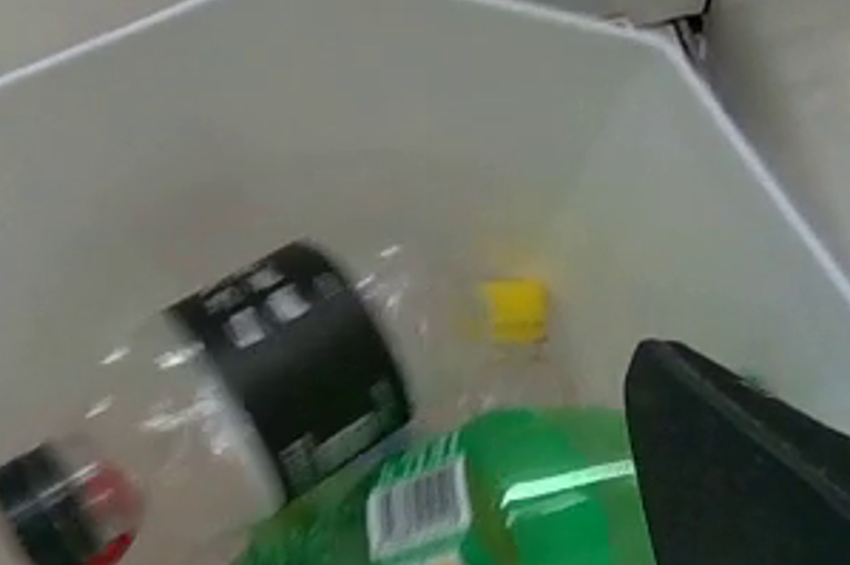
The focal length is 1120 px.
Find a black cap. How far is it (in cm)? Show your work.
Position in the image: (35, 489)
Endpoints: (15, 532), (78, 494)
Span in the image = sqrt((78 - 15)^2 + (532 - 494)^2) = 74 px
Physical span ≈ 2.1 cm
Distance = focal length * physical span / span in the image = 1120 * 2.1 / 74 = 31.8 cm
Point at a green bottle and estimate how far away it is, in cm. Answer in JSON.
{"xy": [496, 538], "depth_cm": 26.1}
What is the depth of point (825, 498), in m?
0.09
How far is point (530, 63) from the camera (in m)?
0.27
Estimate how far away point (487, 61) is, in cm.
27.7
